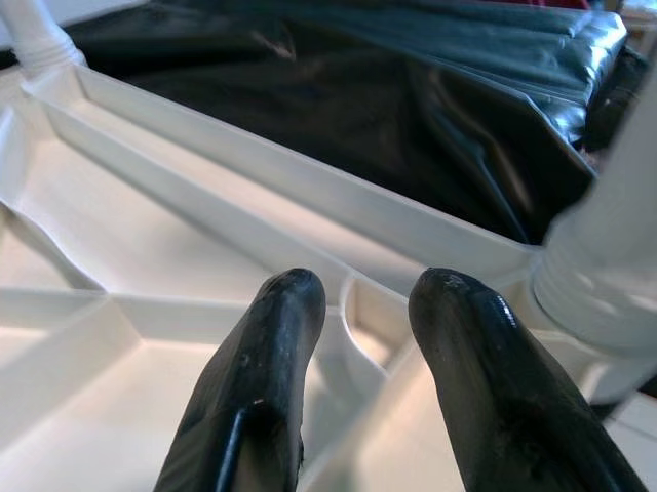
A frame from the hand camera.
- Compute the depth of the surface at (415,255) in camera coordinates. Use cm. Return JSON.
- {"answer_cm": 18.5}
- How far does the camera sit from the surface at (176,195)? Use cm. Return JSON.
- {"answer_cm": 21.8}
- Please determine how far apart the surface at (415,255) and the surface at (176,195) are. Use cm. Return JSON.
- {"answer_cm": 13.0}
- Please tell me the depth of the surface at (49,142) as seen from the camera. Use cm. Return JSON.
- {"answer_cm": 29.3}
